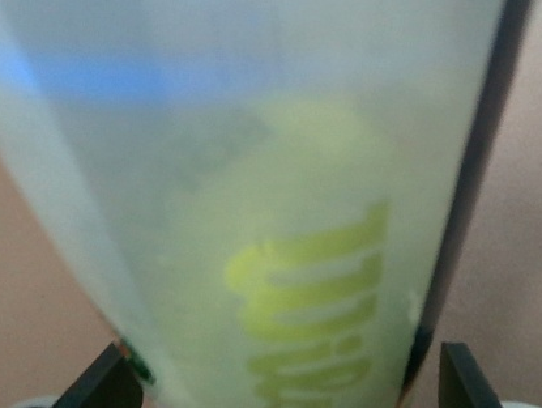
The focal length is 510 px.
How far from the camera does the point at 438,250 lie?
173mm

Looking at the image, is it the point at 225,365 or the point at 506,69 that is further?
the point at 506,69

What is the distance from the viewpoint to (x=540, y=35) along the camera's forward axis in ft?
1.140

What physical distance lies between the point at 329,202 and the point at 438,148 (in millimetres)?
27

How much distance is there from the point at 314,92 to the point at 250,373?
5.0 cm

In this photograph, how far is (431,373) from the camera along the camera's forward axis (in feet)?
0.642

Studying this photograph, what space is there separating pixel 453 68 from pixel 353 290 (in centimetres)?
4.7

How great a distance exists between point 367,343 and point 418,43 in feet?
0.170

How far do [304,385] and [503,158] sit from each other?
0.733 ft

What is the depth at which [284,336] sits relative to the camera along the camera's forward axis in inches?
3.28

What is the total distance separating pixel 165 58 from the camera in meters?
0.066

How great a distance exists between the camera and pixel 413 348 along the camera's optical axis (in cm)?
11.9

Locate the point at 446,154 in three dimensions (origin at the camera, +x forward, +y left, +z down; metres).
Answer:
(0.157, -0.056, -0.016)

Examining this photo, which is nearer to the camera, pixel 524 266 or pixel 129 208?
pixel 129 208

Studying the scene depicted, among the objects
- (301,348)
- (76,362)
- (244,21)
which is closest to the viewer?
(244,21)

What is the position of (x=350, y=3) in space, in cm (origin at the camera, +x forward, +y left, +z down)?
(6.6, -1.1, -2.7)

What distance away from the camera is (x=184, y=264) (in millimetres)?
78

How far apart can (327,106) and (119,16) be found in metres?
0.029

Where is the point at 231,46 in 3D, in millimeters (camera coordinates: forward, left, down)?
(65, 5, -20)

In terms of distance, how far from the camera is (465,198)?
20.2 cm

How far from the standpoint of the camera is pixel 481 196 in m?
0.253

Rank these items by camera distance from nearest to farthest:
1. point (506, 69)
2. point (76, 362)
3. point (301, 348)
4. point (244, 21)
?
point (244, 21)
point (301, 348)
point (76, 362)
point (506, 69)

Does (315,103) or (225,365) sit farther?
(225,365)
